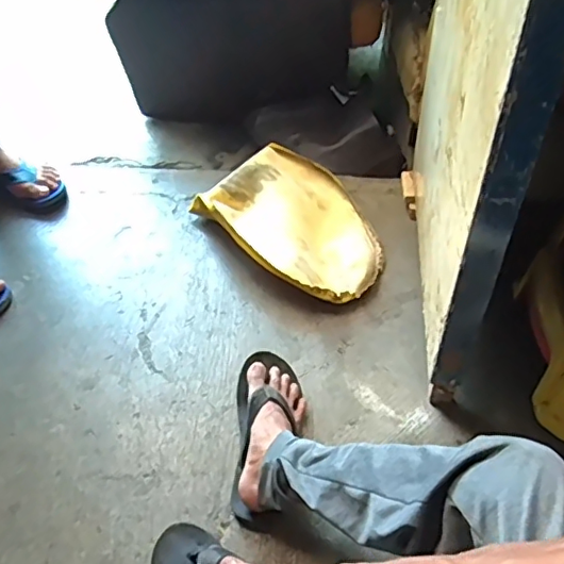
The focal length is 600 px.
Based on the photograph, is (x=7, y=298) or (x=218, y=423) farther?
(x=7, y=298)

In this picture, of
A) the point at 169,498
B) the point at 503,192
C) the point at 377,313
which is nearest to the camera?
the point at 503,192

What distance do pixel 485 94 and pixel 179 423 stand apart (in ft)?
2.287

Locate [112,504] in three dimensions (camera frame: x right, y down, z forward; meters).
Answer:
(-0.263, 0.345, 0.930)

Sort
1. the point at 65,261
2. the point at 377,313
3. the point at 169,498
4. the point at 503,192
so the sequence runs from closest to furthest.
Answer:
1. the point at 503,192
2. the point at 169,498
3. the point at 377,313
4. the point at 65,261

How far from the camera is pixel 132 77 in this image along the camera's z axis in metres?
1.744

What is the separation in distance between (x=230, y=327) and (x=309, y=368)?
178mm

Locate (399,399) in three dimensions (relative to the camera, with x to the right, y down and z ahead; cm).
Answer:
(20.3, 20.3, 103.3)

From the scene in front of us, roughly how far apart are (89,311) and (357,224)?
594mm

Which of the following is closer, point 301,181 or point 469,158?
point 469,158

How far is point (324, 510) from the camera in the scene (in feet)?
2.516

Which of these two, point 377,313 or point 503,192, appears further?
point 377,313

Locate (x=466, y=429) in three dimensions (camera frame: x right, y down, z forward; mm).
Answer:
(309, 247, 1003)

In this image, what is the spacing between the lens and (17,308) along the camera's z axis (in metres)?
1.196

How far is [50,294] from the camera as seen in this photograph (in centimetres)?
122.8

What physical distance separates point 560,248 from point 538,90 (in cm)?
50.0

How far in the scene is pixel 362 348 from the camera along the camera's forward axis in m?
1.105

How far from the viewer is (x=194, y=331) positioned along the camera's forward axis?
3.757ft

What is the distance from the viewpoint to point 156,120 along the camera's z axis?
181.0 cm

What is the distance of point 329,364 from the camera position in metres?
1.082

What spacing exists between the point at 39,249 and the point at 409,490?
0.977 m

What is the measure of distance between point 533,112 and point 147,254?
0.879 metres

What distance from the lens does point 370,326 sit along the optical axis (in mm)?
1137
